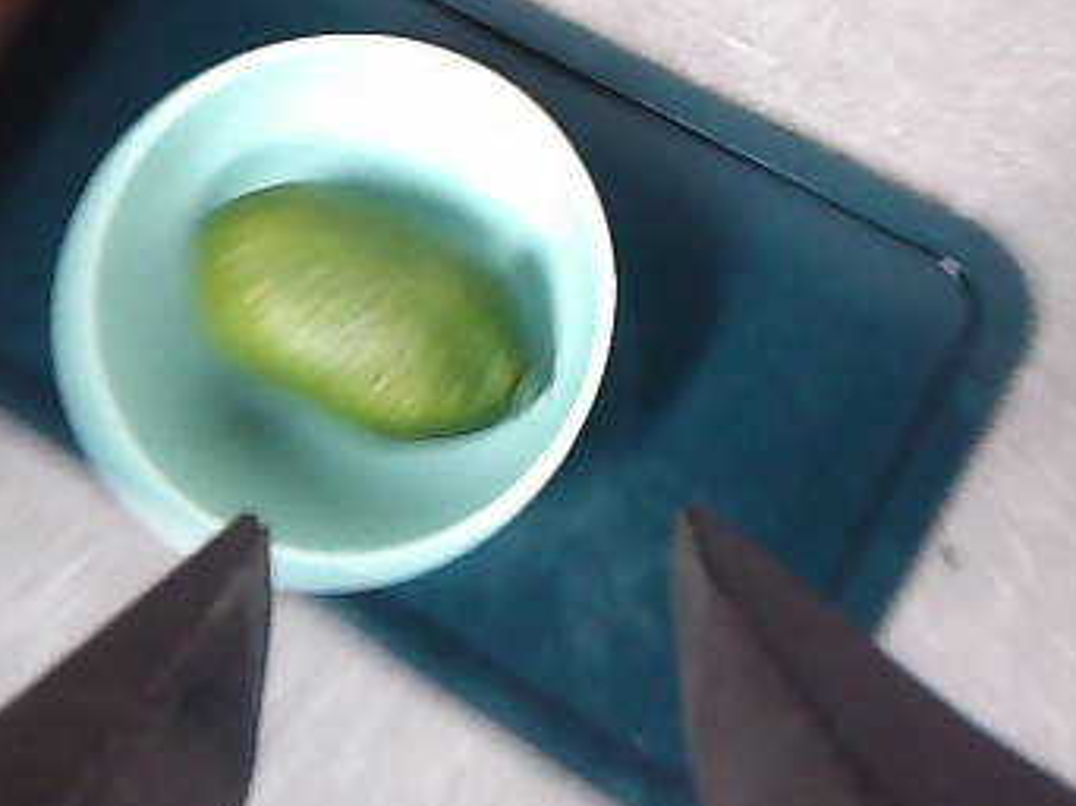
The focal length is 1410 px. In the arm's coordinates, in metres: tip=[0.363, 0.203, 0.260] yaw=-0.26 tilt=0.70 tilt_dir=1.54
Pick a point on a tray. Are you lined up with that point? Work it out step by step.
Tray: pixel (819, 354)
Going straight down, the gripper lands at: (632, 636)
Gap right in the picture ≈ 0.047 m
Gap up in the picture ≈ 0.067 m
Picture right, in the arm's axes = (cos(yaw), sin(yaw)) = (cos(-0.26), sin(-0.26)) = (0.966, -0.257)
Picture up, in the arm's axes = (-sin(yaw), cos(yaw)) = (0.257, 0.966)
Move = gap right × picture right + gap up × picture up = 0.047 × (0.966, -0.257) + 0.067 × (0.257, 0.966) = (0.063, 0.053) m
Goal = tip + move = (0.363, 0.203) + (0.063, 0.053) = (0.426, 0.256) m
Length of the move = √(0.063² + 0.053²) = 0.082 m
Lined up (within 0.02 m)? 0.082 ≥ 0.02, so no
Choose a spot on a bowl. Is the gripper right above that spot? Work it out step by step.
Bowl: pixel (133, 228)
Going straight down, the gripper lands at: (632, 636)
Gap right in the picture ≈ -0.109 m
Gap up in the picture ≈ 0.088 m
Picture right, in the arm's axes = (cos(yaw), sin(yaw)) = (cos(-0.26), sin(-0.26)) = (0.966, -0.257)
Picture up, in the arm's axes = (-sin(yaw), cos(yaw)) = (0.257, 0.966)
Move = gap right × picture right + gap up × picture up = -0.109 × (0.966, -0.257) + 0.088 × (0.257, 0.966) = (-0.083, 0.113) m
Goal = tip + move = (0.363, 0.203) + (-0.083, 0.113) = (0.280, 0.316) m
Length of the move = √((-0.083)² + 0.113²) = 0.140 m
Lined up (within 0.02 m)? 0.140 ≥ 0.02, so no
